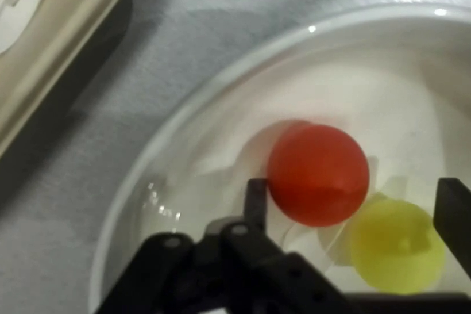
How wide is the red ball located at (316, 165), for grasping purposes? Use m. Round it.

0.04 meters.

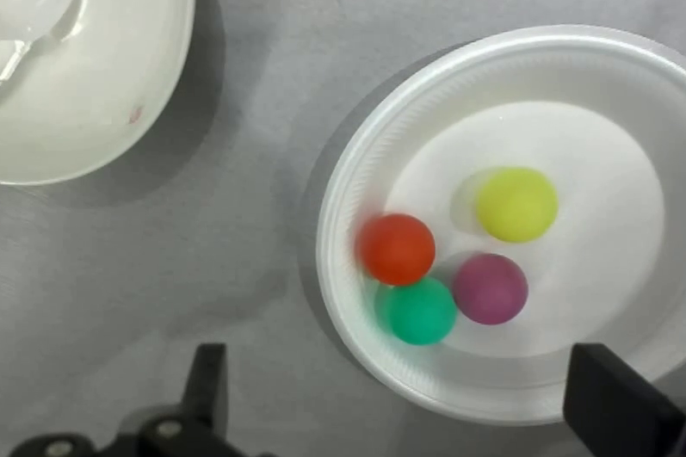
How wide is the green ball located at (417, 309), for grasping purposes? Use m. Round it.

0.04 meters.

